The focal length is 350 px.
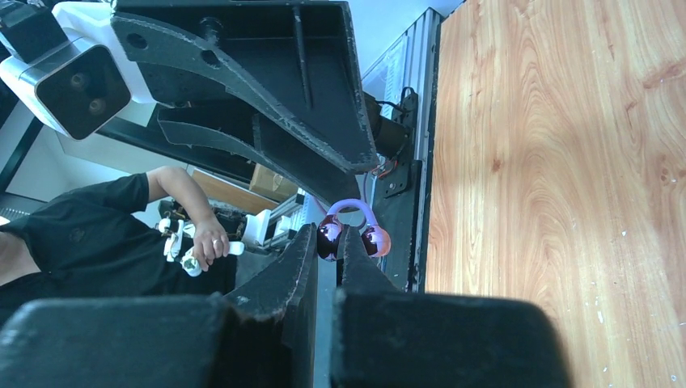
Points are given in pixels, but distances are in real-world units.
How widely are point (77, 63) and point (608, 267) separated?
0.388 metres

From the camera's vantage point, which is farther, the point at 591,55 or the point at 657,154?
the point at 591,55

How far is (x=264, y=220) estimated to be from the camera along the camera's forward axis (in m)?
1.217

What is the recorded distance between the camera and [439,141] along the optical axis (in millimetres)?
541

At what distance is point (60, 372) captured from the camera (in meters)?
0.030

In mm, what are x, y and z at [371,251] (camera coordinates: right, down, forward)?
(13, 24, 138)

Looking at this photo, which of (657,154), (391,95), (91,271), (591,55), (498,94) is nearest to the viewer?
(657,154)

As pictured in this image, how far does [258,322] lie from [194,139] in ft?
0.579

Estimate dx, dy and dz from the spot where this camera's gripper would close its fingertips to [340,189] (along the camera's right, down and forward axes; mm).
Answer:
(6, -19, 26)

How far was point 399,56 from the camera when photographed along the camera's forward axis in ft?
2.536

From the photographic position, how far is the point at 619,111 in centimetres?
31.5

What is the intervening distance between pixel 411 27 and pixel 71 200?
3.165 feet

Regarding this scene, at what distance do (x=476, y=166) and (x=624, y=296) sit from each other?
0.224 meters

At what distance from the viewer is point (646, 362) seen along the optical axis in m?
0.245

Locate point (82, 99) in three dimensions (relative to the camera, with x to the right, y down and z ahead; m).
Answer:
(-0.130, -0.047, 0.173)

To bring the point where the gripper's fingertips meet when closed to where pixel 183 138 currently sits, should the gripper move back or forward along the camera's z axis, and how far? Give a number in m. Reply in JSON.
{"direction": "forward", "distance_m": 0.049}

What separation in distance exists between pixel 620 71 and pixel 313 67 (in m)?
0.329

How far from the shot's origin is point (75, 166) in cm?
356.9

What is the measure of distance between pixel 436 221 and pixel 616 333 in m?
0.247

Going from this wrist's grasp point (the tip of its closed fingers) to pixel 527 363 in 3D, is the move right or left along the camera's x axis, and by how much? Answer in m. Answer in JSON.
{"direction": "right", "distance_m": 0.022}

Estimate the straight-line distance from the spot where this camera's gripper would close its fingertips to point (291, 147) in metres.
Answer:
0.058

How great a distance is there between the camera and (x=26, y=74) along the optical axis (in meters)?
0.152

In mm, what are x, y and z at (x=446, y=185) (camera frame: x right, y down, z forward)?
(152, -9, 495)

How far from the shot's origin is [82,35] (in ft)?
0.555

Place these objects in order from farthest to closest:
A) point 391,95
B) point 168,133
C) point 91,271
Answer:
1. point 91,271
2. point 391,95
3. point 168,133

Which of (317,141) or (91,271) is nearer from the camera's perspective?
(317,141)

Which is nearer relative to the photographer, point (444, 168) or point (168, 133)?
point (168, 133)
